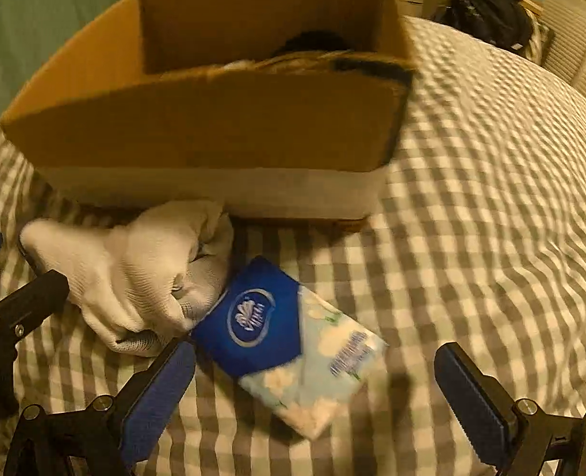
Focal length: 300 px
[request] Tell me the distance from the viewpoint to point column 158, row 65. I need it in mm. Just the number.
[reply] 242
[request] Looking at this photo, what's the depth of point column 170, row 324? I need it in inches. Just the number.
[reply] 4.2
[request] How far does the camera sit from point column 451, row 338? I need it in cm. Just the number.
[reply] 12.3
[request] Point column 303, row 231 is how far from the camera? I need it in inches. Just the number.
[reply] 6.6
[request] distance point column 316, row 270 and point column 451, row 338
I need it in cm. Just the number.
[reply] 7.9
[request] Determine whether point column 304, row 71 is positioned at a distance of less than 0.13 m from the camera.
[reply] Yes
